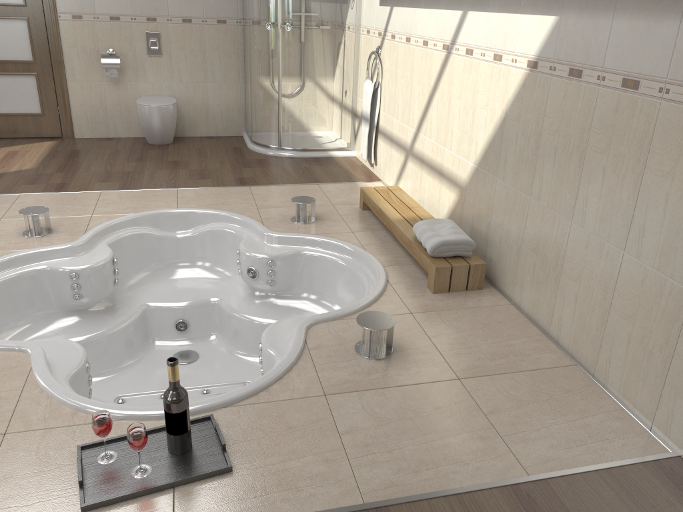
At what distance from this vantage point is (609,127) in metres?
2.04

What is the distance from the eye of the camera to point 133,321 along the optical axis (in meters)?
3.27

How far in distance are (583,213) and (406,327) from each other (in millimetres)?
830

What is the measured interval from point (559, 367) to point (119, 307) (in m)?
2.35

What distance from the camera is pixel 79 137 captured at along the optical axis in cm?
543

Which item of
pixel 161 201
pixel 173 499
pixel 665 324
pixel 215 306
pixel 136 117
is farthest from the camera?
pixel 136 117

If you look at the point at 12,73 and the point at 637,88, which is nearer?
the point at 637,88

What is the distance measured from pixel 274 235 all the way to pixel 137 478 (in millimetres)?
1874

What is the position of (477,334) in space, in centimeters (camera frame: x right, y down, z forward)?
(56, 33, 245)

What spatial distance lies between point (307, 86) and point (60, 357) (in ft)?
10.7

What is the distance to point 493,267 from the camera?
114 inches

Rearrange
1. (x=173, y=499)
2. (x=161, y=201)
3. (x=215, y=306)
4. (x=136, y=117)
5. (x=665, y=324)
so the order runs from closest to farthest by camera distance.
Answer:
(x=173, y=499) < (x=665, y=324) < (x=215, y=306) < (x=161, y=201) < (x=136, y=117)

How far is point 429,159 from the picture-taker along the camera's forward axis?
3.59 meters

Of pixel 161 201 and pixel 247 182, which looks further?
pixel 247 182

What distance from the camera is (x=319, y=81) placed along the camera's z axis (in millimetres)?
4896

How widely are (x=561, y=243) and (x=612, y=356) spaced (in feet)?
1.60

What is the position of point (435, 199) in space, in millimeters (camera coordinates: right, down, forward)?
(565, -341, 3539)

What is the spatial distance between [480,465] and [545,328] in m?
0.93

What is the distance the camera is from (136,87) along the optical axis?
17.7ft

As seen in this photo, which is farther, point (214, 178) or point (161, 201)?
point (214, 178)

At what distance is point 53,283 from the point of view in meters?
3.04

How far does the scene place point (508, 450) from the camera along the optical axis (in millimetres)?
1818

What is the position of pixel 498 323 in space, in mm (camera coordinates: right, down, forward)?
(676, 291, 2544)
